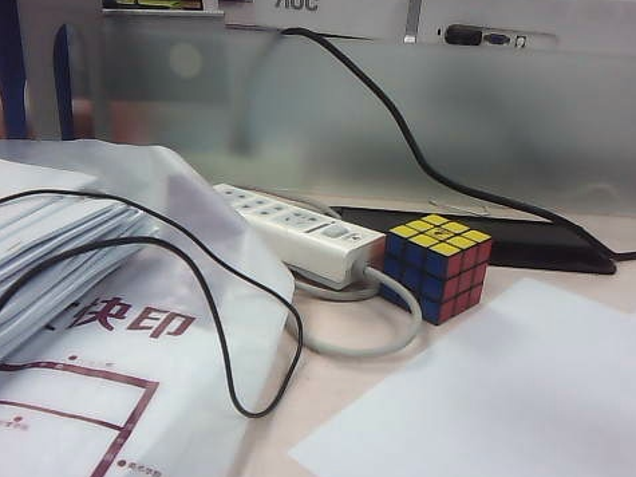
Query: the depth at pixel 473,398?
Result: Around 37.2cm.
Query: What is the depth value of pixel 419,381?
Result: Around 38.5cm.
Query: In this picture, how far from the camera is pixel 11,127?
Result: Around 55.3cm.
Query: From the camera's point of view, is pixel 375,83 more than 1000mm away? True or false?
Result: False.
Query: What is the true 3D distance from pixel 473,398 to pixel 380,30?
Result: Around 55.7cm.
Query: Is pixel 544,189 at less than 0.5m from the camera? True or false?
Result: False.
